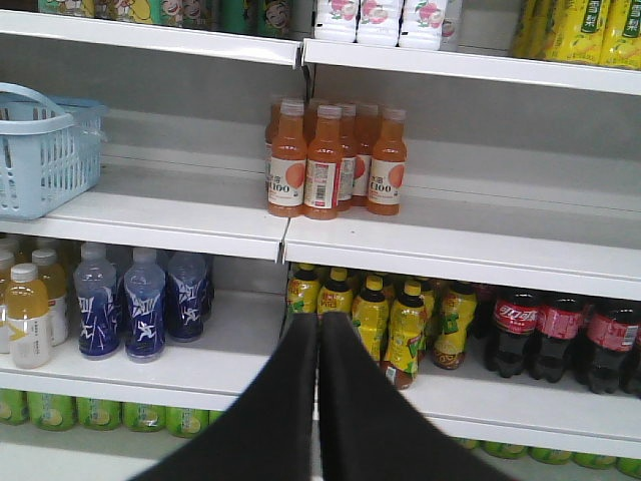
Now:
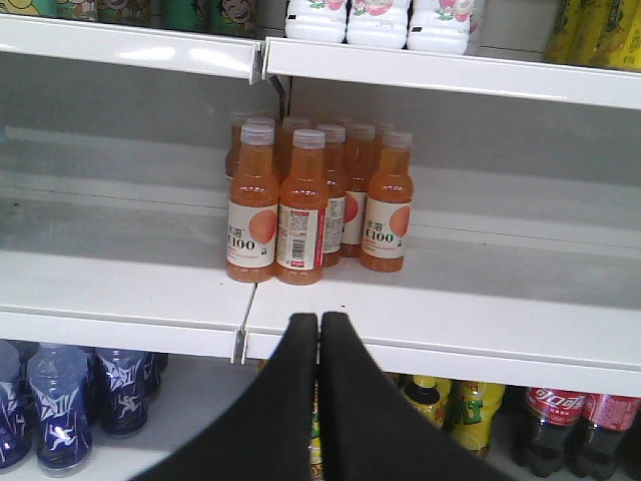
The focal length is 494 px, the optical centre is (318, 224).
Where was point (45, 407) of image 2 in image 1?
[136, 307]
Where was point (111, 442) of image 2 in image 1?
[178, 344]
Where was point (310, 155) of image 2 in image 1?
[330, 123]
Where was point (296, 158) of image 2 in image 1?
[320, 126]
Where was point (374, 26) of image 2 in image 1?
[375, 31]
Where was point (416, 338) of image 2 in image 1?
[403, 250]
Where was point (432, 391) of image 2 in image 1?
[417, 298]
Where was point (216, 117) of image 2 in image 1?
[257, 100]
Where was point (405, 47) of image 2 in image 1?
[397, 45]
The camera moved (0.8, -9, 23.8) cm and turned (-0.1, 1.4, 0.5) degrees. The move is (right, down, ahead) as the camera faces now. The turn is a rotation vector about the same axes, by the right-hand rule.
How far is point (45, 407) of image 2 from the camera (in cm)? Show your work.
In image 1: (136, 307)
Lens distortion: small
Without the rotation = (136, 307) rotated by (0.1, -1.4, -0.5) degrees = (123, 309)
Parallax in y = 309 − 407 = -98 px
Pixels from centre = 309 − 224 = 85 px
Depth = (focal length × move down − pixels from centre × move ahead) / parallax = (494 × (-9) − 85 × 23.8) / (-98) = (-4446 − 2023) / (-98) = -6469 / (-98) = 66.0 cm
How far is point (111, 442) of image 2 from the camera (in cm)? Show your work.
In image 1: (178, 344)
Lens distortion: small
Without the rotation = (178, 344) rotated by (0.1, -1.4, -0.5) degrees = (166, 345)
Parallax in y = 345 − 442 = -97 px
Pixels from centre = 345 − 224 = 121 px
Depth = (focal length × move down − pixels from centre × move ahead) / parallax = (494 × (-9) − 121 × 23.8) / (-97) = (-4446 − 2879.8) / (-97) = -7325.8 / (-97) = 75.5 cm
